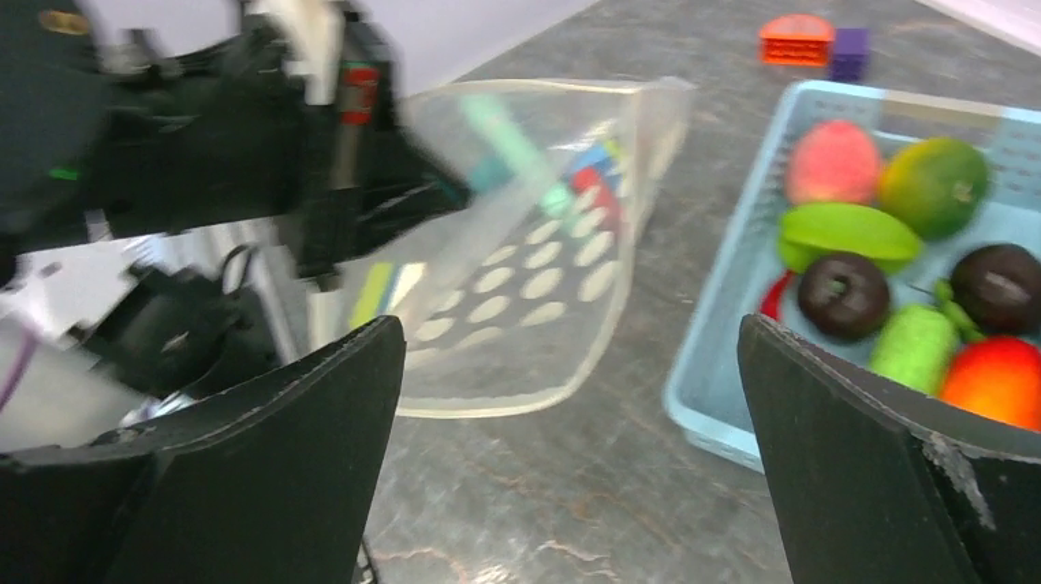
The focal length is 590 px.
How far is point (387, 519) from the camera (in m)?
0.41
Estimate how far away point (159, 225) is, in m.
0.19
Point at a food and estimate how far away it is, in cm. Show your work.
Position in the image: (935, 180)
Endpoints: (907, 224), (964, 142)
Span in the image = sqrt((964 - 907)^2 + (224 - 142)^2) = 100 px
Physical span ≈ 6.6 cm
Distance from the camera = focal length * physical span / span in the image = 590 * 6.6 / 100 = 38.9 cm
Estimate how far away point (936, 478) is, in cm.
6.8
